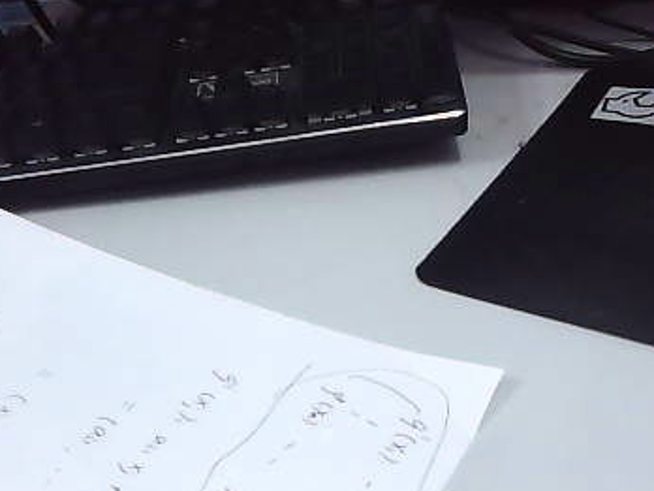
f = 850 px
How much depth separates point column 367, row 292 from point column 284, row 32 in inches? Answer in a sentence. That's about 4.3 inches.
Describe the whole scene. A white sheet with handwritten math-like notes lies at the lower left of a pale desk. Above it is the edge of a black keyboard, and a black mat with a small white label sits on the right. Some dark cables are visible at the top right.
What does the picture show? A desk with a sheet of handwritten paper, part of a black keyboard and a black mat.
Guess how far the paper at column 87, row 480 is from the lens. [inches] Answer in a sentence. I'd estimate 11.0 inches.
Does point column 482, row 68 appear deeper in the image than point column 235, row 416? Yes or no? Yes.
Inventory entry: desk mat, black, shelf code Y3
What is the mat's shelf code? The shelf code is Y3.
